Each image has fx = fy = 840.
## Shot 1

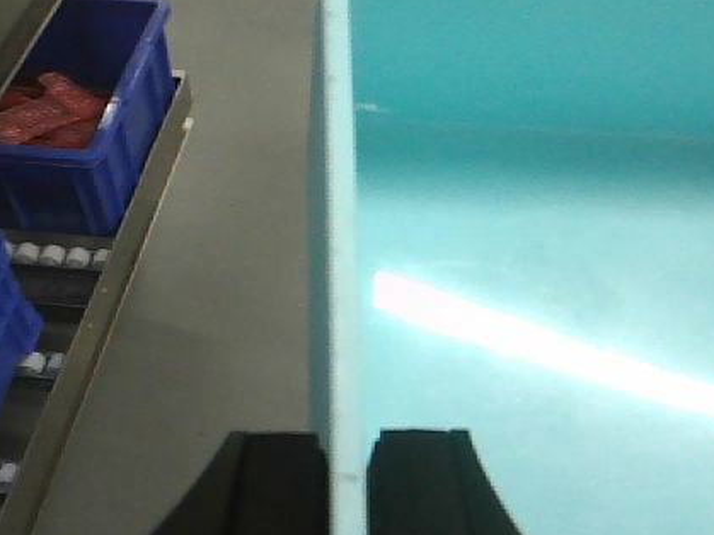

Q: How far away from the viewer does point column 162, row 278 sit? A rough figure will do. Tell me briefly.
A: Approximately 1.4 m.
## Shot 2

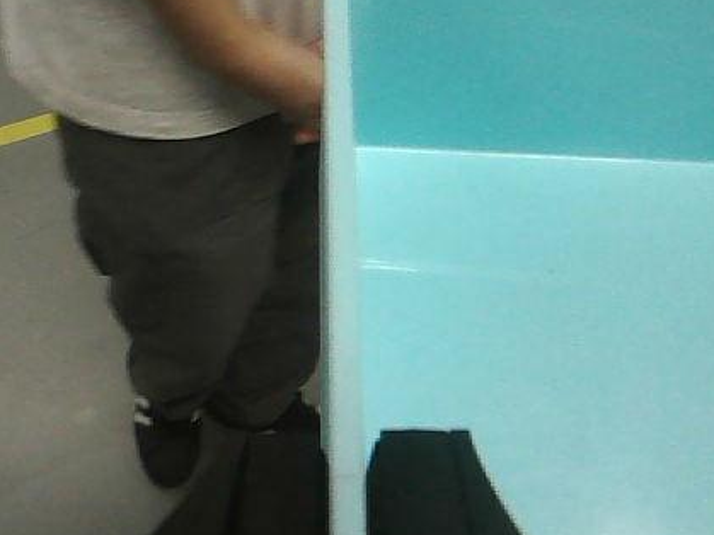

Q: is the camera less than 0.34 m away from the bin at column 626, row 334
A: Yes.
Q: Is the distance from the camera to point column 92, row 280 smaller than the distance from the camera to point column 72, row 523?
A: No.
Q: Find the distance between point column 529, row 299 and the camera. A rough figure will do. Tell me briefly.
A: The depth is 0.2 m.
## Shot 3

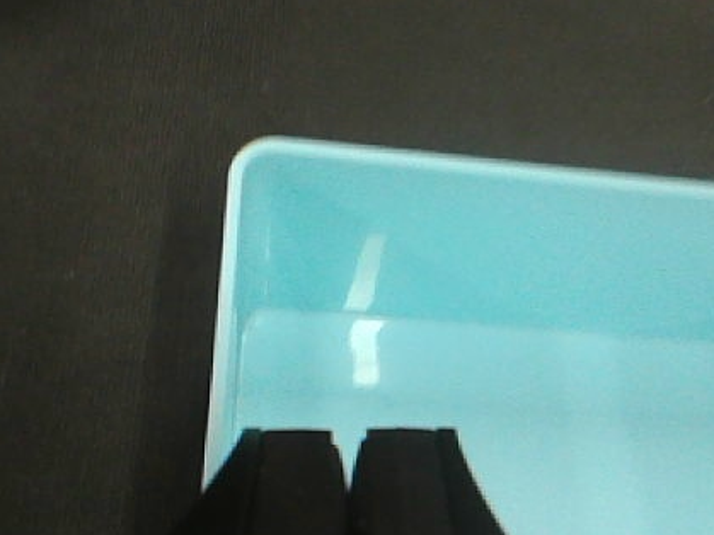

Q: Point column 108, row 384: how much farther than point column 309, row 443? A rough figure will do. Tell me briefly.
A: Roughly 0.2 m.
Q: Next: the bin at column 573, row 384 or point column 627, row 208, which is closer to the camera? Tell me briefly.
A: Point column 627, row 208 is closer to the camera.
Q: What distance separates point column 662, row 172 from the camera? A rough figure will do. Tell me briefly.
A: Depth: 0.4 m.
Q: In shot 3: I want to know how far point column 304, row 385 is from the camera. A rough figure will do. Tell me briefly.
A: Around 0.3 m.
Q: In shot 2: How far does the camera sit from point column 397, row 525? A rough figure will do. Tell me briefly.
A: 0.1 m.
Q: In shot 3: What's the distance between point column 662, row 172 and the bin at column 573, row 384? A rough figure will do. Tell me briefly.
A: About 0.1 m apart.
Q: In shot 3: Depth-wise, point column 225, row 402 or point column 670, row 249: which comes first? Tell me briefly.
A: Point column 225, row 402 is nearer.
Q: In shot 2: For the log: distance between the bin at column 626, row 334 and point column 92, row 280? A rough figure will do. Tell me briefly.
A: approx 1.4 m
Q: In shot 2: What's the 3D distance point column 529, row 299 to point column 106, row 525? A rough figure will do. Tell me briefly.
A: Straight line: 1.2 m.
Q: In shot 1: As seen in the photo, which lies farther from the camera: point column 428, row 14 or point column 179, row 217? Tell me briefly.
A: Point column 179, row 217, I'd say.
